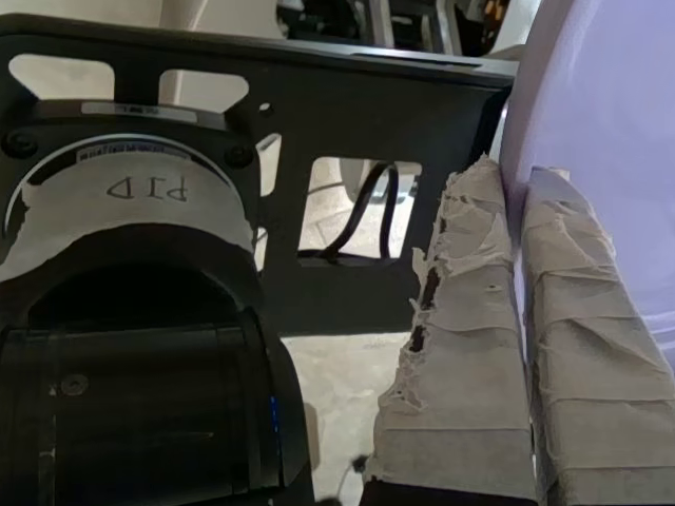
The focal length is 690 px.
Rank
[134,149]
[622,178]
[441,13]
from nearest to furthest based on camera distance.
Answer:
[622,178] → [134,149] → [441,13]

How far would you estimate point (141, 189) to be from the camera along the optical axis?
24.5 centimetres

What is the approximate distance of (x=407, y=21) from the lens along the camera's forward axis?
0.893m

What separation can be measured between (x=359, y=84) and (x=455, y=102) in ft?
0.156

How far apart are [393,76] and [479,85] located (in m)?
0.043

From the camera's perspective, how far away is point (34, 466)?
0.167 m

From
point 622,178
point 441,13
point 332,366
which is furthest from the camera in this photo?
point 332,366

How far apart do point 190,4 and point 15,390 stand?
0.797 metres

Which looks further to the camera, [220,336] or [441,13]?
[441,13]

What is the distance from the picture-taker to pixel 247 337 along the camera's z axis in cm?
19.9

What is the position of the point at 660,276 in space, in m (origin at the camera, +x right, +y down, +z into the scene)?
(0.096, 0.007, 0.192)

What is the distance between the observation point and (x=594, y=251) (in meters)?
0.110

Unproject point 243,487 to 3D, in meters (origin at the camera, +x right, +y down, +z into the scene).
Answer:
(-0.022, 0.057, 0.176)

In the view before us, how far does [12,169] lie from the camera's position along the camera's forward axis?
0.889ft

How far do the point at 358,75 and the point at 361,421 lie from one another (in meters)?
1.700

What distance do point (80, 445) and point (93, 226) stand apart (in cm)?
7.9

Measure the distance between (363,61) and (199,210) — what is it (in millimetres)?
105

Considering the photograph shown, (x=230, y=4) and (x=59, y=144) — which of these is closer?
(x=59, y=144)

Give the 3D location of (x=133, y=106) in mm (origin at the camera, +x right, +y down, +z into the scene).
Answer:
(-78, -57, 283)

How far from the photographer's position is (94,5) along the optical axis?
109.0 centimetres

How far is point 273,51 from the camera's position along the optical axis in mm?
292

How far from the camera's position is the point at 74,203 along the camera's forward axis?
24.0 cm

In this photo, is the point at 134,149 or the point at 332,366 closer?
the point at 134,149
